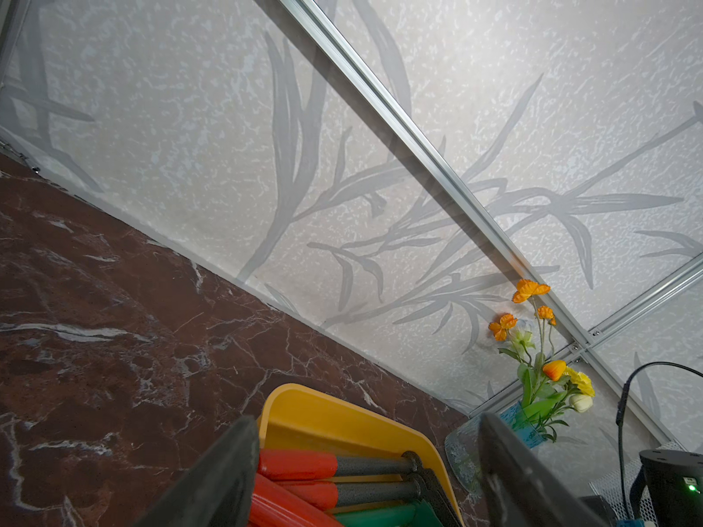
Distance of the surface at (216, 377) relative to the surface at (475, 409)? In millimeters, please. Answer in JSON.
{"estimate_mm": 819}
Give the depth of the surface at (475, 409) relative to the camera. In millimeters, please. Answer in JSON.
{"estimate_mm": 915}
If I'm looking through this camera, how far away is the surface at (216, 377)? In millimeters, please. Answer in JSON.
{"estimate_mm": 406}
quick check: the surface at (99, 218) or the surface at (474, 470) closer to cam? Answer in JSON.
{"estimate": "surface at (99, 218)"}
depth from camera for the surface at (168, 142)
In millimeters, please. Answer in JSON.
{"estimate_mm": 459}
